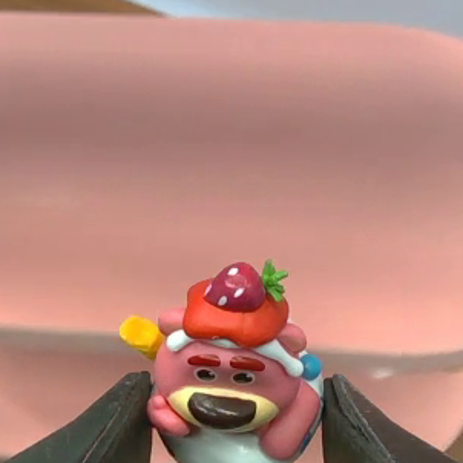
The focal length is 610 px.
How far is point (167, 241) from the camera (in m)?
0.223
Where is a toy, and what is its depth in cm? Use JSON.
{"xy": [235, 405], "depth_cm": 11.7}
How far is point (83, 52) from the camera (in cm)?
28.1
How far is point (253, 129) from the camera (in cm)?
25.2
